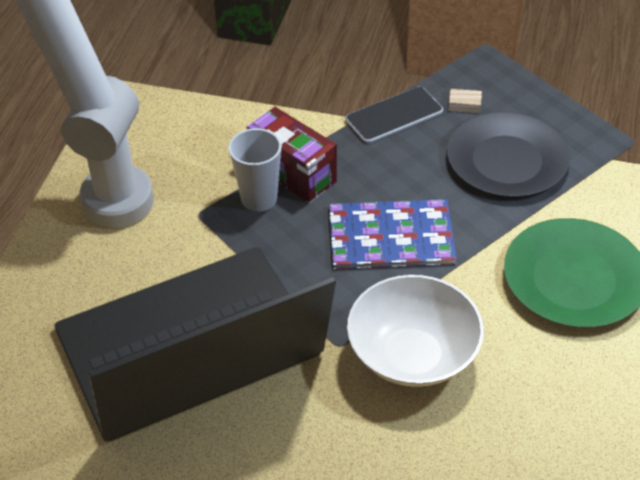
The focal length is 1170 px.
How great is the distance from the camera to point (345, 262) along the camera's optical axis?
66.27 inches

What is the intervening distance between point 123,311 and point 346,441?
370 mm

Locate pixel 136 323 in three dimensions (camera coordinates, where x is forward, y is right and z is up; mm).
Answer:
(1613, -253, -115)

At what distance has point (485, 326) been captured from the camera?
5.305ft

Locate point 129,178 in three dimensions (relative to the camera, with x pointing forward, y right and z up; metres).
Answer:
(1.727, -0.281, 0.091)

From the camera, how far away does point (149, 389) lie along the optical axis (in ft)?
4.67

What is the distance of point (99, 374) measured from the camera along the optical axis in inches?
52.38

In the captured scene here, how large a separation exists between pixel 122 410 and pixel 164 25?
2200 millimetres

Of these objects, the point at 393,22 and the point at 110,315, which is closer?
the point at 110,315

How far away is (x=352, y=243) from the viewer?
1.71 meters

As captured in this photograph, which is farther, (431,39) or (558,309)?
(431,39)

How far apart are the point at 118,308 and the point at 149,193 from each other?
8.21 inches

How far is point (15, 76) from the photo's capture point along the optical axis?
10.866 feet

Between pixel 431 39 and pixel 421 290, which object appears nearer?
pixel 421 290

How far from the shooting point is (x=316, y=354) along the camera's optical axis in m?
1.58

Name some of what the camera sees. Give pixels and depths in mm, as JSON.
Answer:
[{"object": "plate", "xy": [508, 153], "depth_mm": 1839}, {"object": "phone", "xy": [393, 114], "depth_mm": 1898}]

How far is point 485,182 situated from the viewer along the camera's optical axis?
178.7cm

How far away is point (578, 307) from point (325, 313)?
385 millimetres
